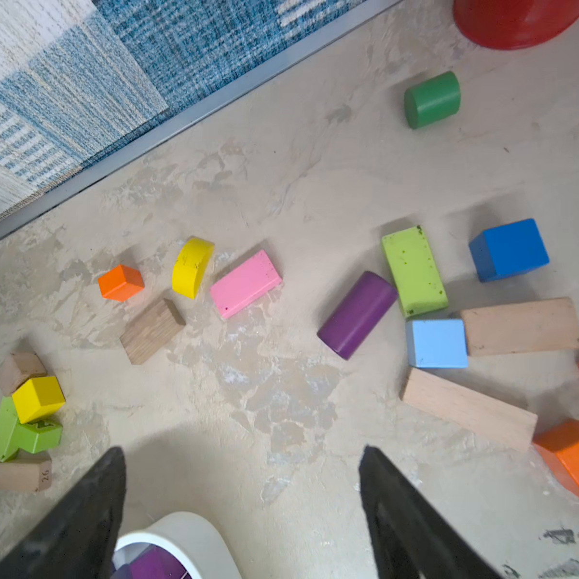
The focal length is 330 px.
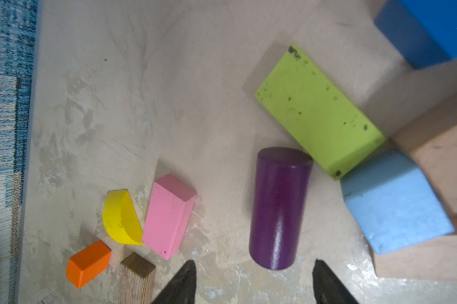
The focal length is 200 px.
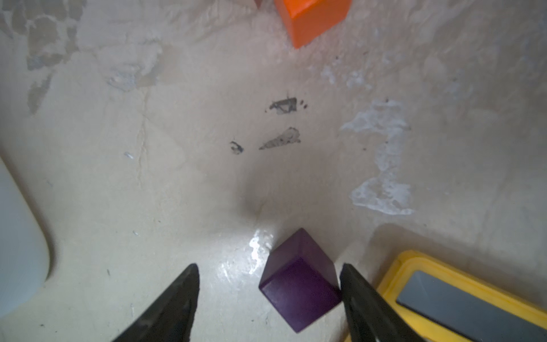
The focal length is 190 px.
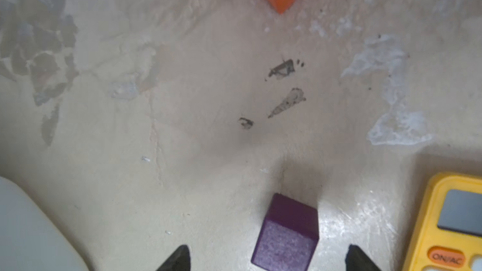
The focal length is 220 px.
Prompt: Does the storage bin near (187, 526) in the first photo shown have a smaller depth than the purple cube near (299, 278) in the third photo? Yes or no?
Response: no

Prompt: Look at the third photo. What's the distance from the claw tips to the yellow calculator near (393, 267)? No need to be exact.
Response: 6 cm

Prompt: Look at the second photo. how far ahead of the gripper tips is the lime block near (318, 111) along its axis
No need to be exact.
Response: 3 cm

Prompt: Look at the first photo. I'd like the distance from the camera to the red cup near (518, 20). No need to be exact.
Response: 24 cm

